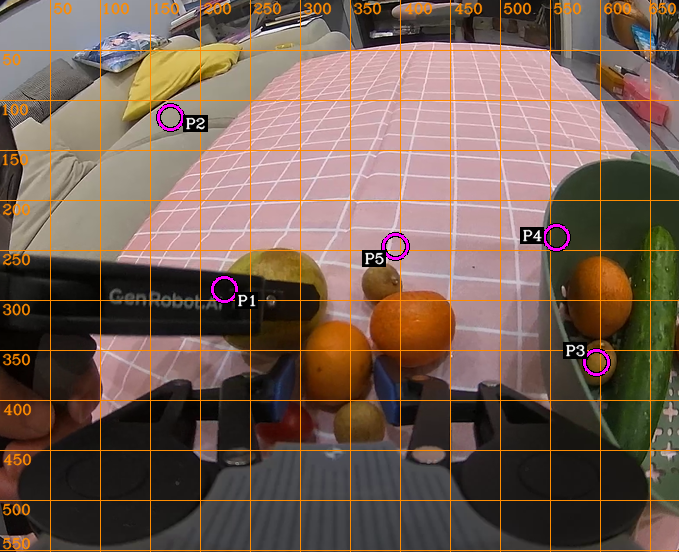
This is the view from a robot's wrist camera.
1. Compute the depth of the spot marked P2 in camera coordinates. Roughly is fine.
The spot marked P2 lies at roughly 716 mm from the camera.
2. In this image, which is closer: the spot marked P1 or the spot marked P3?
Of the two, the spot marked P1 and the spot marked P3, the one nearest the camera is the spot marked P1.
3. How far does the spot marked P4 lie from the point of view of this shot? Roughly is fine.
Looking through the camera, the spot marked P4 is about 129 mm away.
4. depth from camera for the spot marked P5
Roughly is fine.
The distance between the lens and the spot marked P5 is 236 mm.
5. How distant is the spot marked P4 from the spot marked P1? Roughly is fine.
The real-world distance between the spot marked P1 and the spot marked P4 is approximately 145 mm.
